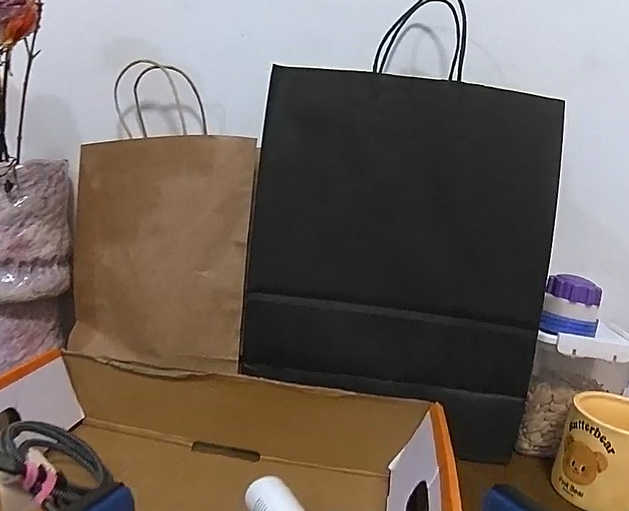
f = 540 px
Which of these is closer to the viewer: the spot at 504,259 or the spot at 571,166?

the spot at 504,259

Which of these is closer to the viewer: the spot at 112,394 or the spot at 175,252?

the spot at 112,394

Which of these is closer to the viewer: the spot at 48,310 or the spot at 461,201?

the spot at 461,201

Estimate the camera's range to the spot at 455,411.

45.0 centimeters

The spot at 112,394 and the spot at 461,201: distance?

34.5 centimeters

